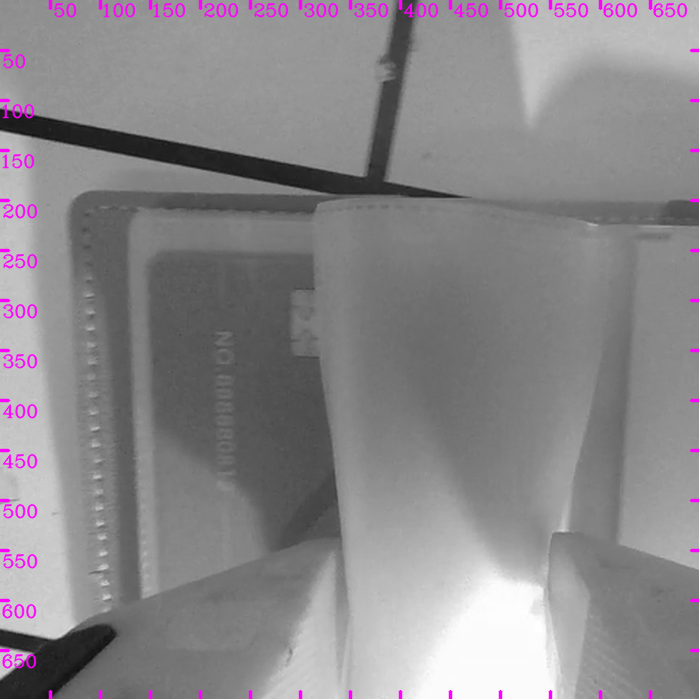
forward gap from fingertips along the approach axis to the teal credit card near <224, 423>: 14 mm
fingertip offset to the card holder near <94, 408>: left 64 mm, up 17 mm and forward 21 mm
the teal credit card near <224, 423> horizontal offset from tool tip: left 38 mm
